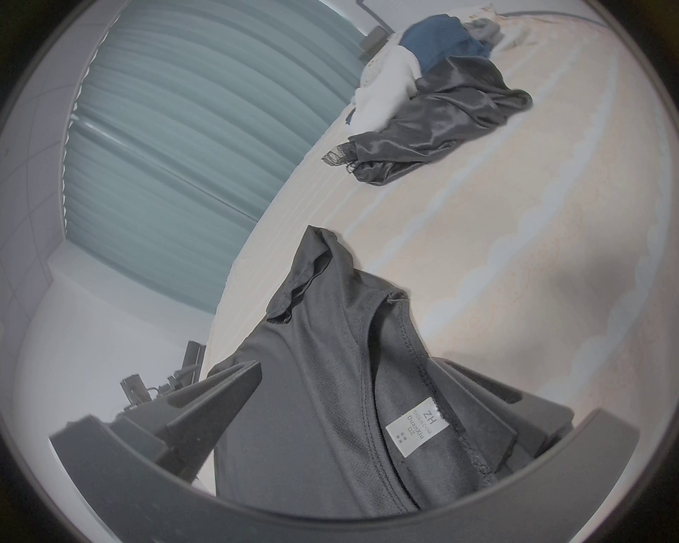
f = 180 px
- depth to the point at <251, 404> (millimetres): 234
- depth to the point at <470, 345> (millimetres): 84
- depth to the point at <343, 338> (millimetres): 158
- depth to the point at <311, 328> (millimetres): 197
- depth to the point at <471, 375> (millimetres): 65
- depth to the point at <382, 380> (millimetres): 114
